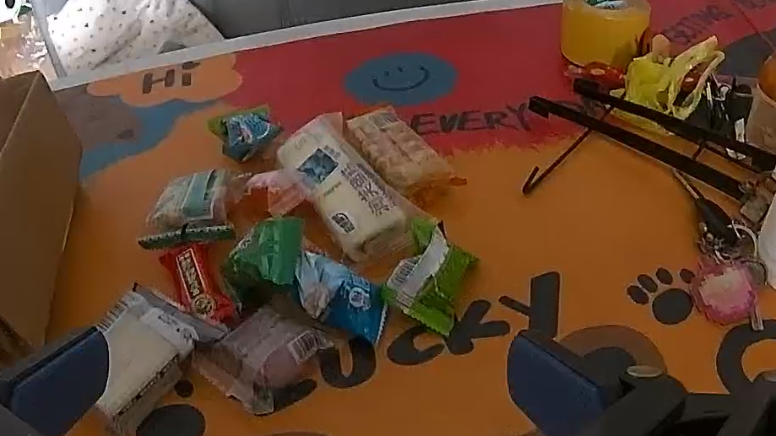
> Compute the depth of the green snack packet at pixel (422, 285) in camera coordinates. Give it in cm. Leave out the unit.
32.0
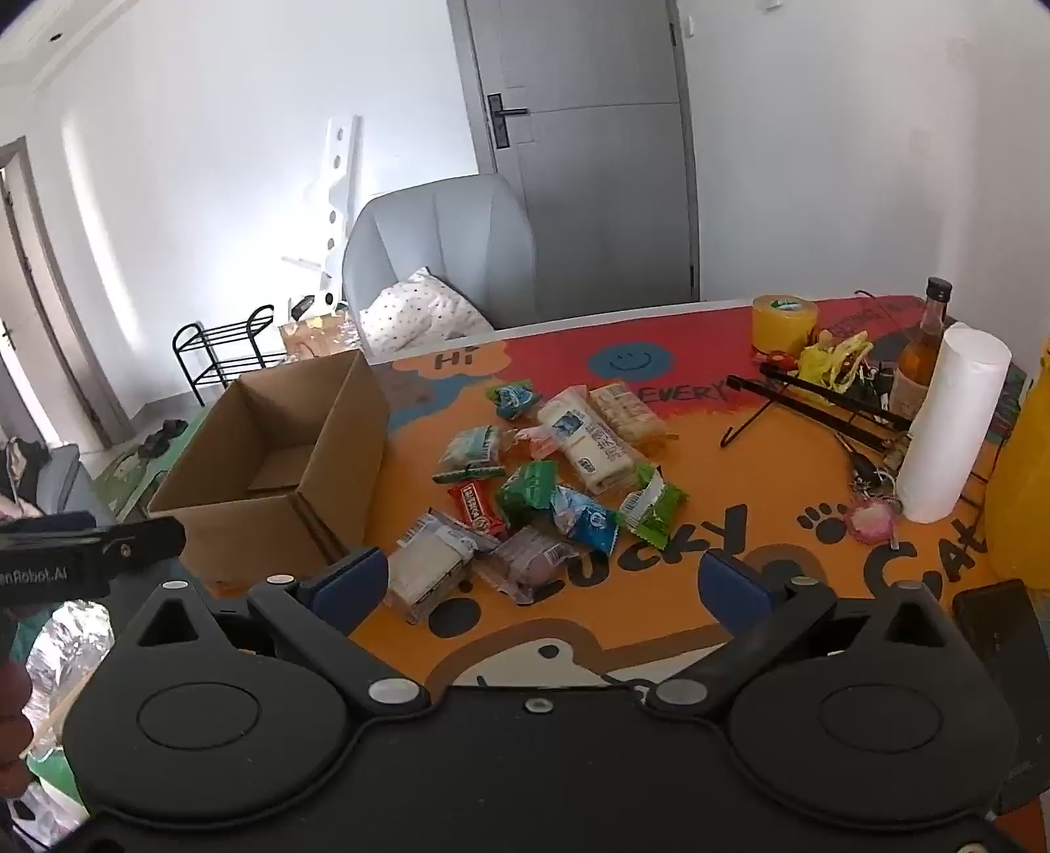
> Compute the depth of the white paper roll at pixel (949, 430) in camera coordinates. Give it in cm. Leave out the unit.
24.7
